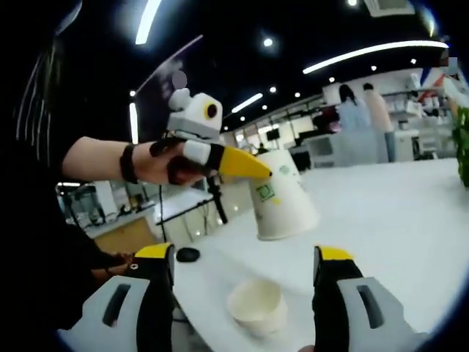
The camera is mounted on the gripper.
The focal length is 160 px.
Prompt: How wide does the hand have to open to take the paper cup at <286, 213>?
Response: about 5.3 cm

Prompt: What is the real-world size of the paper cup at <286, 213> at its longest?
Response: about 8.3 cm

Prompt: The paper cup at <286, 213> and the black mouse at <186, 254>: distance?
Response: about 45.4 cm

